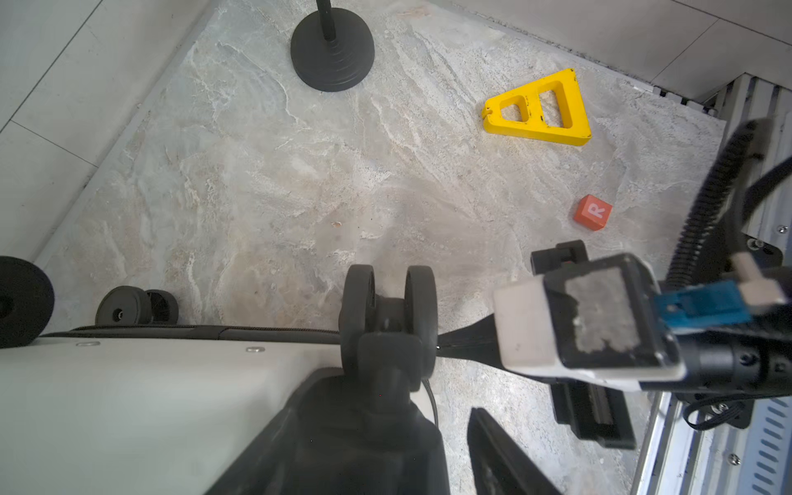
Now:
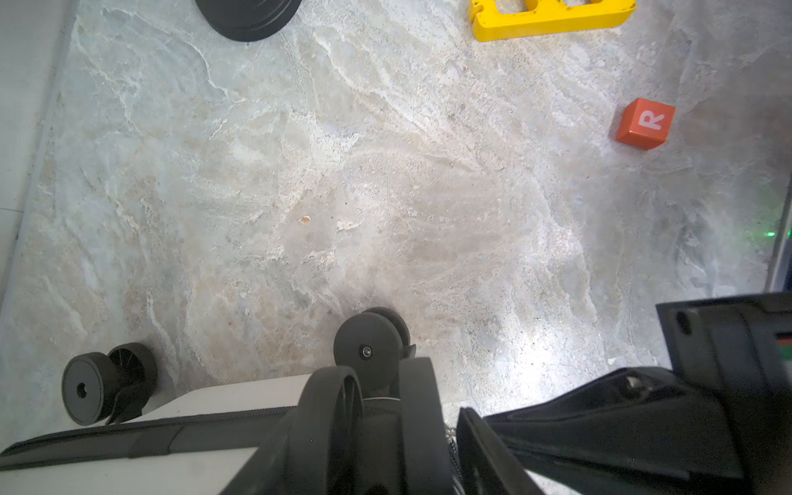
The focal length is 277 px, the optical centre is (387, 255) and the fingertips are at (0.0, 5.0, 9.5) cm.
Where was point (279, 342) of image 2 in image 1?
[294, 316]
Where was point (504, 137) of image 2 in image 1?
[495, 199]
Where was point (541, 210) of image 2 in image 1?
[516, 256]
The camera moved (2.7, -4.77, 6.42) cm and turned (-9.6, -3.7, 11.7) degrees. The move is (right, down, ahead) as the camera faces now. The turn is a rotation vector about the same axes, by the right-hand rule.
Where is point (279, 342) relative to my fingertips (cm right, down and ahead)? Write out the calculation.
In image 1: (294, 316)
Lens distortion: small
With the camera's turn undone = (294, 316) rotated by (9.6, 3.7, -11.7) degrees = (325, 283)
Parallax in y = 283 - 342 = -59 px
Pixels from centre = 283 - 255 = 28 px
Depth = (focal length * move down - pixels from centre * move ahead) / parallax = (277 * (-4.77) - 28 * 6.42) / (-59) = (-1321.29 - 179.76) / (-59) = -1501.05 / (-59) = 25.4 cm
Right of the camera ≈ -9.8 cm
Down from the camera ≈ 7.4 cm
From the fingertips = (right, down, depth) - fingertips = (-9.8, 7.4, 25.4) - (0.0, 5.0, 9.5) = (-9.8, 2.4, 15.9) cm
Would closing now pinch that exact spot? no
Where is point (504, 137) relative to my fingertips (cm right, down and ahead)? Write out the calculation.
In image 1: (495, 199)
Lens distortion: small, but non-square pixels can throw off triangulation
Estimated depth ≈ 25.2 cm
Right of the camera ≈ 10.7 cm
Down from the camera ≈ -10.0 cm
From the fingertips = (right, down, depth) - fingertips = (10.7, -10.0, 25.2) - (0.0, 5.0, 9.5) = (10.7, -15.0, 15.7) cm
Would closing now pinch that exact spot? no
